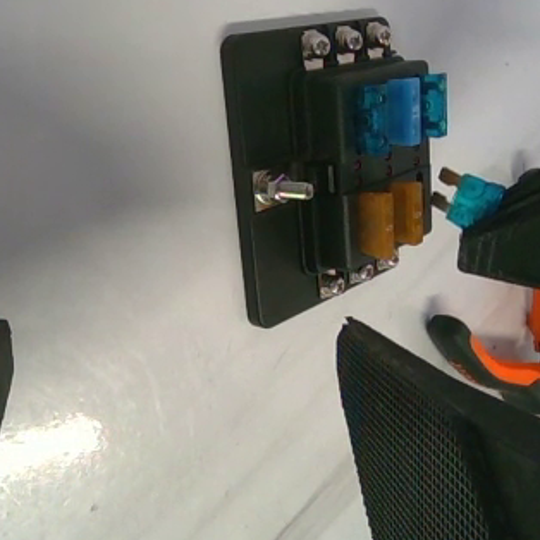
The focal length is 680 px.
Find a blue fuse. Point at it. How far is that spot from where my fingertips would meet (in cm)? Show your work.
Where the fingertips would meet: pixel (144, 330), depth: about 15.0 cm
Blue fuse: pixel (403, 92), depth: about 18.8 cm
Ahead = object depth - fingertip depth = 18.8 - 15.0 = 3.8 cm
Right of the fingertips: about 7.1 cm
Down from the fingertips: about -6.2 cm
Total distance = sqrt(ahead^2 + right^2 + down^2) = sqrt(3.8^2 + 7.1^2 + (-6.2)^2) = 10.2 cm
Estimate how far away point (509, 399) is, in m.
0.303
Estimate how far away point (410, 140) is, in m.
0.191
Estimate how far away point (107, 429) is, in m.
0.178
